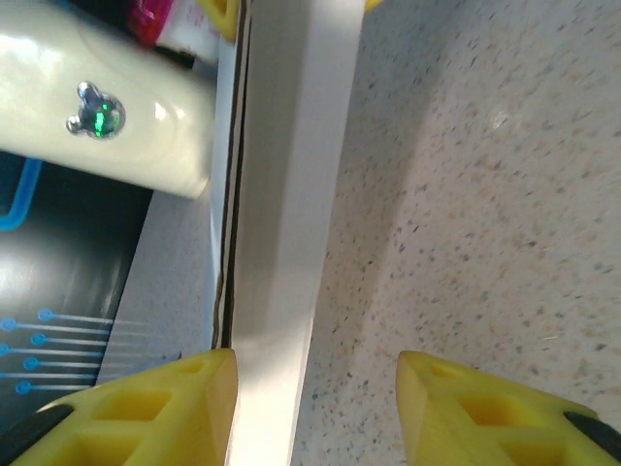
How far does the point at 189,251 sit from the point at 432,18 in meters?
0.307

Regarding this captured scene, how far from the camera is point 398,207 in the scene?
0.650ft

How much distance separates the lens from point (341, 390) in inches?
7.83

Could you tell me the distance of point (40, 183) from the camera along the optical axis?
51.6 centimetres

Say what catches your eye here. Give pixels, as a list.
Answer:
- paper box [281,223]

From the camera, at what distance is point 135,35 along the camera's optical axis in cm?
35.1

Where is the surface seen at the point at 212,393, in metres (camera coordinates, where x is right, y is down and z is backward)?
(-0.019, 0.032, -0.074)

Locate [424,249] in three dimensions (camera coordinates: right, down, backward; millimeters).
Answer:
(54, 8, -180)

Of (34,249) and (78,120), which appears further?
(34,249)

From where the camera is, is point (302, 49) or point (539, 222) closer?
point (302, 49)

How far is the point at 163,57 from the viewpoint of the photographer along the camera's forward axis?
35.5cm

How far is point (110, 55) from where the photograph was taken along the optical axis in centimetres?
31.1

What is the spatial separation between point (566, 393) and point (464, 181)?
9.2cm

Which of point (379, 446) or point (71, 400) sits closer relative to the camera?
point (71, 400)

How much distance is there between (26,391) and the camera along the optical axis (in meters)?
0.548

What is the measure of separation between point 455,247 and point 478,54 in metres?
0.095

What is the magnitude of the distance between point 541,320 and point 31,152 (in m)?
0.390

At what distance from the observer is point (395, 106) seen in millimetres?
217
